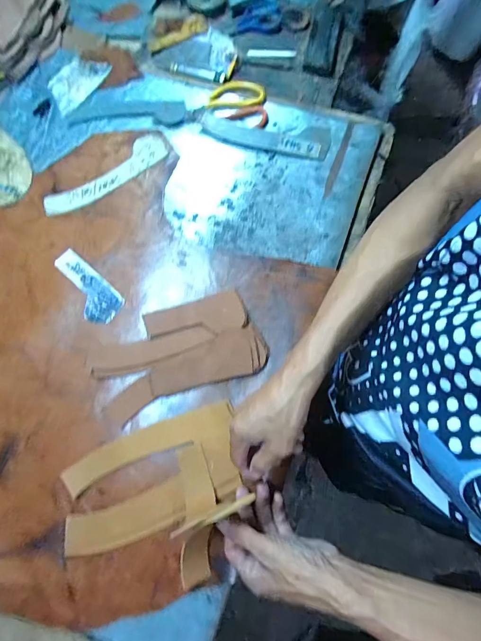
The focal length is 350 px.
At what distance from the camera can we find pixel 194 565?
392 millimetres

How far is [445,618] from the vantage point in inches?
11.61

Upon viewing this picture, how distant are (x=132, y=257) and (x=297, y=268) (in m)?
0.238

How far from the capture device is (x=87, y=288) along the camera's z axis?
501 mm

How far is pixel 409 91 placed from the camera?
1568 mm

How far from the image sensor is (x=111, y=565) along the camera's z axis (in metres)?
0.401

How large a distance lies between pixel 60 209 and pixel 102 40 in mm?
367

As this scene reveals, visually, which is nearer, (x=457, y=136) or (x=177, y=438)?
(x=177, y=438)

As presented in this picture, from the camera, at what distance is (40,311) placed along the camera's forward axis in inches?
19.28

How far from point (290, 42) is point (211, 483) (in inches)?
29.77

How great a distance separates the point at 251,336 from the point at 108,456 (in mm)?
231

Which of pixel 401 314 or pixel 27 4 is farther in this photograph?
pixel 27 4

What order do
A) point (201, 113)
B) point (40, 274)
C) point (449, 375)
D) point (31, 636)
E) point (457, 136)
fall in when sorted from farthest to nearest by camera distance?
point (457, 136)
point (201, 113)
point (40, 274)
point (31, 636)
point (449, 375)

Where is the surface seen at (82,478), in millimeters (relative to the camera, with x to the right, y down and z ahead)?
(-190, 190, 425)

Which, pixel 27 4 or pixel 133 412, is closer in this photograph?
pixel 133 412

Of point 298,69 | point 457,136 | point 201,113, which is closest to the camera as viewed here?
point 201,113

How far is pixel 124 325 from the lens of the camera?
48.1 centimetres

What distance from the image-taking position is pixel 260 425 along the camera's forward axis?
1.156 feet

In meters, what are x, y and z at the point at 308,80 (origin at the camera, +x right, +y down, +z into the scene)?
(0.121, -0.424, 0.626)

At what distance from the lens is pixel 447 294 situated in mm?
289

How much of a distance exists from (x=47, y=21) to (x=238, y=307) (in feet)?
2.047

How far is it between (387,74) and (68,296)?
0.997 m

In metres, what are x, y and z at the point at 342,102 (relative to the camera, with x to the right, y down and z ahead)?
(0.269, -0.574, 0.933)
